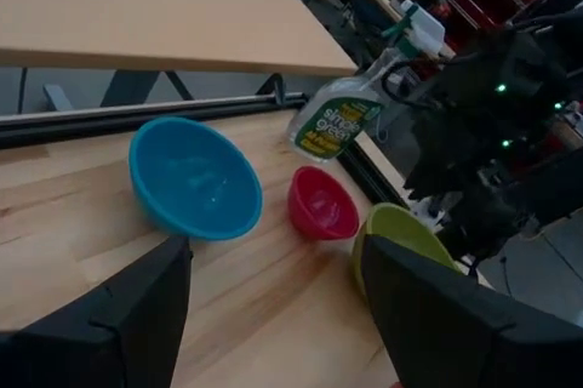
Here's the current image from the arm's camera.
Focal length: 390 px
In gripper-forward terms, how far away is the blue bowl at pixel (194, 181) from the tips, in cm? Format: JSON

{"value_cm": 34.0}

The blue bowl sits on which side of the fingers, left or right? Format: JSON

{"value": "left"}

